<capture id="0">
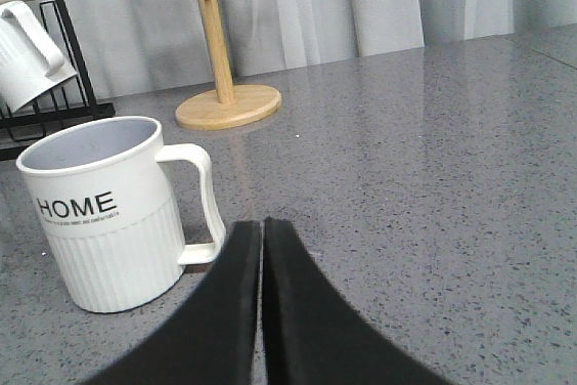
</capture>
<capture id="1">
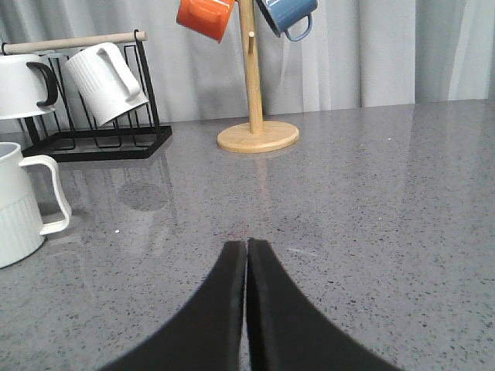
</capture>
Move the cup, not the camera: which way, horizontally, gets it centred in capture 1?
right

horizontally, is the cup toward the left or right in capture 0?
left

